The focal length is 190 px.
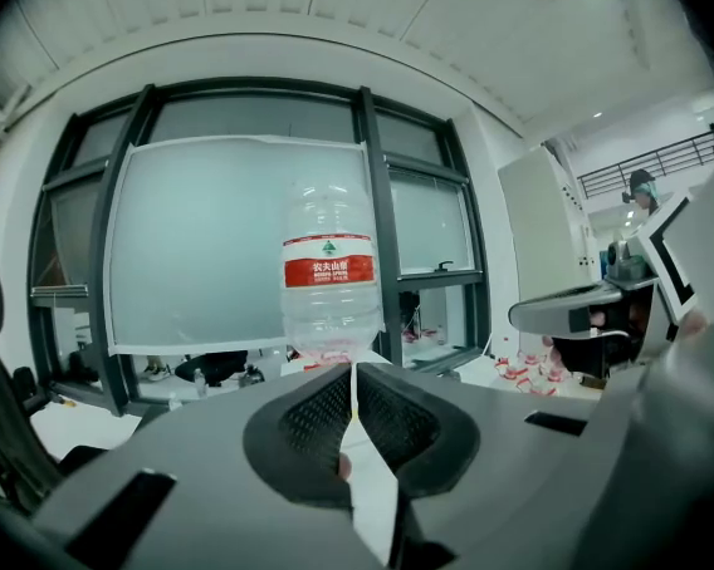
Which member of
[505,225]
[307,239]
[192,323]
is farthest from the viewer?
[505,225]

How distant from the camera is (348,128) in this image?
108.3 centimetres

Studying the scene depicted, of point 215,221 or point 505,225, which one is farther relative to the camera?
point 505,225

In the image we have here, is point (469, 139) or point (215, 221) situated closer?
point (215, 221)

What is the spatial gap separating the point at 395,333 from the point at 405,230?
63.4cm

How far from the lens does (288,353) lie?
951 millimetres

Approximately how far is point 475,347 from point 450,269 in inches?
28.59

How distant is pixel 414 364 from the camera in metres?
1.317

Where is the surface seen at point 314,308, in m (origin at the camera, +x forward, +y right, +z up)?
(0.358, -0.081, -0.045)

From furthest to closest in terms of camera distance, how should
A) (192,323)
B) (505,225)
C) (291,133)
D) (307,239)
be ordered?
1. (505,225)
2. (291,133)
3. (192,323)
4. (307,239)

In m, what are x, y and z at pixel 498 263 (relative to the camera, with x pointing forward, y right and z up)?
(1.229, 1.056, 0.152)

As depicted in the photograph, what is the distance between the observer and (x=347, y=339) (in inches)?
14.86

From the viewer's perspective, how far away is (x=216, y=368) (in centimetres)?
108.9

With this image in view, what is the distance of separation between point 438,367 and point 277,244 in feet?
4.225

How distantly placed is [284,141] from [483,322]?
1.897 m

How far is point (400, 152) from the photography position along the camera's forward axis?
1.218 metres

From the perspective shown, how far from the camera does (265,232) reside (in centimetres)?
86.7

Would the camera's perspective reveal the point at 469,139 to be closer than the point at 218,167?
No

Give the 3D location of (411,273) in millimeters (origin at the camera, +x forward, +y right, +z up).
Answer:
(1153, 340, 73)

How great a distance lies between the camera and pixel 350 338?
379 mm

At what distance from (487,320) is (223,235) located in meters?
1.857

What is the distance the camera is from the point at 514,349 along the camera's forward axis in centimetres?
111.8

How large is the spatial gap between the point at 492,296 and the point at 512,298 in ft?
0.545
